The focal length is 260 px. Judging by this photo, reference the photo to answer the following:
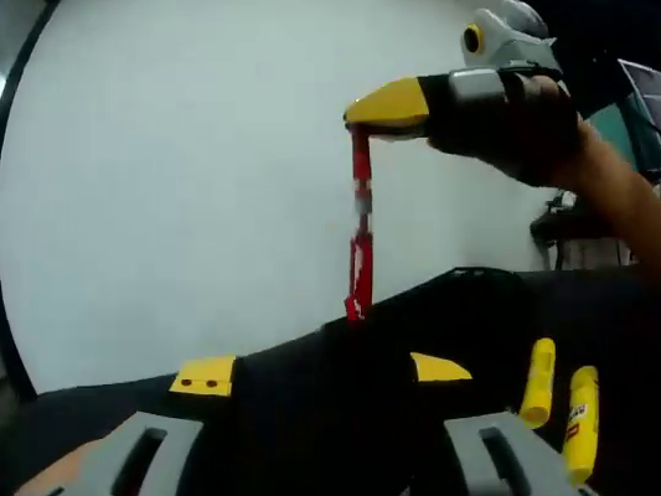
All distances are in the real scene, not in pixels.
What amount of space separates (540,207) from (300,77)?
1288 mm

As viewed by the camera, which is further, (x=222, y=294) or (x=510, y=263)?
(x=510, y=263)

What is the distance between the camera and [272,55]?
57.0cm

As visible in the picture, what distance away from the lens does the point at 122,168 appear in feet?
1.386

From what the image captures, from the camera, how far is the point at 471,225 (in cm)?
78.9

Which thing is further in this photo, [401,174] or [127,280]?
[401,174]

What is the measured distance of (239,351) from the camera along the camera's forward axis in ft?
1.651

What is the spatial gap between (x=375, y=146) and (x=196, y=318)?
0.600m

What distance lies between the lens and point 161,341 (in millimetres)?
442

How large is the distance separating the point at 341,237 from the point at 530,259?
0.975m

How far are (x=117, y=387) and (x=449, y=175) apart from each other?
1.070m

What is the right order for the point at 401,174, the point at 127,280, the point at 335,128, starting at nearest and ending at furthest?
1. the point at 127,280
2. the point at 335,128
3. the point at 401,174

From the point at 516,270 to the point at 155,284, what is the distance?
1.227 metres

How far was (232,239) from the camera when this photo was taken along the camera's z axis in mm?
514

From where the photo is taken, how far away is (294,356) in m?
0.447

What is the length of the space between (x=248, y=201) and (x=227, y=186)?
57 millimetres

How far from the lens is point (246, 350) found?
1.668 ft

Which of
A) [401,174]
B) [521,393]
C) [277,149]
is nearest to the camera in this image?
[521,393]

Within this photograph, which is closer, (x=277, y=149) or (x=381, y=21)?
(x=277, y=149)

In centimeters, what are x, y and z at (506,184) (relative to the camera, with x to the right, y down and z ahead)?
(74.6, -26.2, 90.6)

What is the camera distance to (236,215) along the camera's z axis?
0.520 metres

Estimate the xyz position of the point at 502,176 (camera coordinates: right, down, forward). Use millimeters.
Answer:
(723, -290, 898)

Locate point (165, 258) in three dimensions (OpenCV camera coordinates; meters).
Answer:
(-0.333, 0.023, 0.458)
